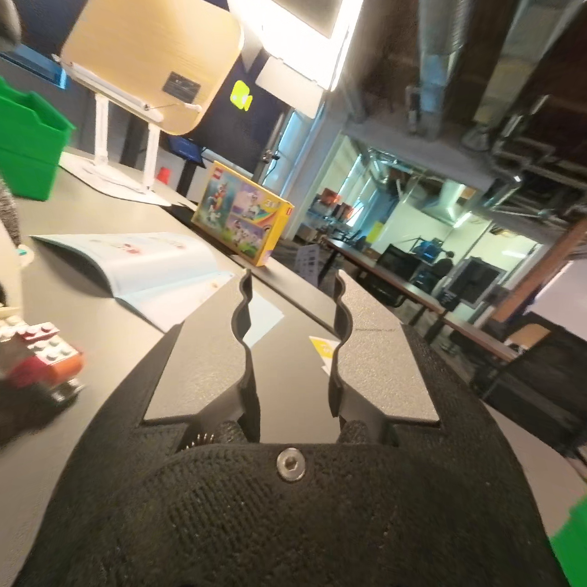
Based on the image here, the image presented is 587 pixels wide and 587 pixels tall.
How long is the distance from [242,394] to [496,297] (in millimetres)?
4765

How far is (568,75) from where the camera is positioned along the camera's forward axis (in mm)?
2545

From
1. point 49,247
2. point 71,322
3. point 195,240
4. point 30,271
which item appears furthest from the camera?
point 195,240

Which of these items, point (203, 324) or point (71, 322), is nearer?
point (203, 324)

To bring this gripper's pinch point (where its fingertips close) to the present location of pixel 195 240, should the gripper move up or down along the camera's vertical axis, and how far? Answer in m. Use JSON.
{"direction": "up", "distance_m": 0.069}

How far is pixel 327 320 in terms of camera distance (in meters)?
0.45

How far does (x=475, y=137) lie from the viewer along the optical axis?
3.64 meters

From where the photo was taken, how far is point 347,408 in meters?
0.07

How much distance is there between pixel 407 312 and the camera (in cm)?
460.1

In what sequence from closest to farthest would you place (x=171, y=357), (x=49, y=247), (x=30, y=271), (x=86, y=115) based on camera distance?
1. (x=171, y=357)
2. (x=30, y=271)
3. (x=49, y=247)
4. (x=86, y=115)

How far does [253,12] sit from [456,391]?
676 millimetres

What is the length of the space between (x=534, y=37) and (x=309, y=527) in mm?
3436

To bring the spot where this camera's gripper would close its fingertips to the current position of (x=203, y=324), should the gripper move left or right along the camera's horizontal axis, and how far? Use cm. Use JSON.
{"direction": "left", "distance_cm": 3.4}

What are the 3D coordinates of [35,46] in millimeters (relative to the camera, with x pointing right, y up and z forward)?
(-1006, 961, 960)

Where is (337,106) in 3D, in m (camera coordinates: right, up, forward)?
(0.867, 3.664, 4.834)

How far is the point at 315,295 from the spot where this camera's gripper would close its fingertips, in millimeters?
392

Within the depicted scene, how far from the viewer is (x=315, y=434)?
209 millimetres

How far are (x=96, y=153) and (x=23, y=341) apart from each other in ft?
2.05

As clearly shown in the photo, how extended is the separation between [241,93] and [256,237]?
1.77 m

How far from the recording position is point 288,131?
4.66 metres

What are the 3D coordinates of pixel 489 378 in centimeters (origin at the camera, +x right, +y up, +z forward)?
(131.0, -57.0, 164.3)

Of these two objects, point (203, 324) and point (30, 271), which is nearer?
point (203, 324)

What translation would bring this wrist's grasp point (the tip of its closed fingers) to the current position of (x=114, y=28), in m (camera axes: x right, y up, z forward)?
(-0.345, 0.498, 0.322)

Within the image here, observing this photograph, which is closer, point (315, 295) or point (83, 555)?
point (83, 555)

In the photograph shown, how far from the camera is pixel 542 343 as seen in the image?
141.7cm

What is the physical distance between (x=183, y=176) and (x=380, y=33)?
3408 millimetres

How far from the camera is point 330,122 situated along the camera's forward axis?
493.1 cm
